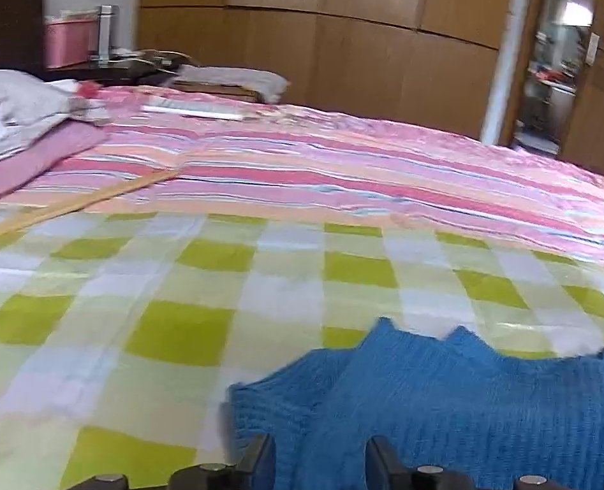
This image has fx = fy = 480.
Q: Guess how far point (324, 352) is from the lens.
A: Its depth is about 25.4 centimetres.
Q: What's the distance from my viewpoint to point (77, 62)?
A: The depth is 128.8 centimetres.
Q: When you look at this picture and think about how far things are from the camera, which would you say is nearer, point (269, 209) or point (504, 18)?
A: Closer: point (269, 209)
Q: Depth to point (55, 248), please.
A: Looks like 37.1 centimetres.
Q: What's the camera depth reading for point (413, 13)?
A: It's roughly 194.3 centimetres from the lens.
